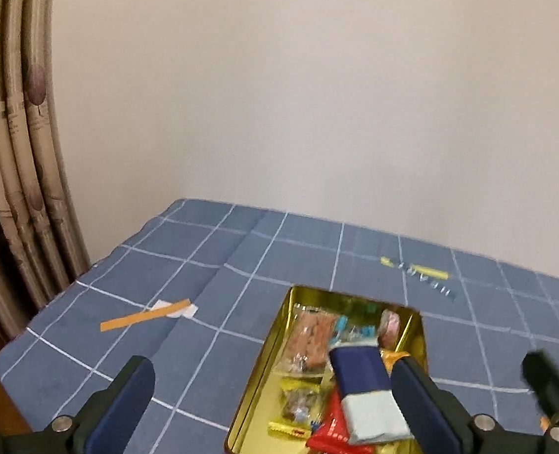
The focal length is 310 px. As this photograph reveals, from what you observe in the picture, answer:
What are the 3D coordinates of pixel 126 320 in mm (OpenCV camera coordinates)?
(-212, 124, 369)

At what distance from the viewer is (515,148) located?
46.5 centimetres

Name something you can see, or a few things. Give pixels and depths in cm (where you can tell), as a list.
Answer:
- blue checked cloth (185, 383): 29.2 cm
- open gold-lined tin (255, 398)
- orange strip (146, 316): 38.0 cm
- curtain (7, 161)

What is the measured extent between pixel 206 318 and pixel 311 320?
148 millimetres

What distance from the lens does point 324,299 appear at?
38.2 cm

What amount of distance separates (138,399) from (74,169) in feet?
3.245

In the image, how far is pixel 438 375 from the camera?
1.023ft

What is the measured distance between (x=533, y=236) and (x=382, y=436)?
1.995 ft

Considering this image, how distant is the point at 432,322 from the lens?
0.398 meters

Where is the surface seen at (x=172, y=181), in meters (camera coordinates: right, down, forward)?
(-0.268, -0.121, 0.735)

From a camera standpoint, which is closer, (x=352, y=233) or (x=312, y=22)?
(x=312, y=22)

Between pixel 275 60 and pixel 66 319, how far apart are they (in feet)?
1.915

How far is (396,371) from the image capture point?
9.6 cm

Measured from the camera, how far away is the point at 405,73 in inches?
19.09

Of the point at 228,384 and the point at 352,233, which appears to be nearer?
the point at 228,384

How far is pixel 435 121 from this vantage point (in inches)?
19.94

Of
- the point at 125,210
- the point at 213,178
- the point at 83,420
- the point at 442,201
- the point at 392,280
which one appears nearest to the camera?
the point at 83,420

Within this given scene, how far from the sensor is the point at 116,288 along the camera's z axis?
1.399ft
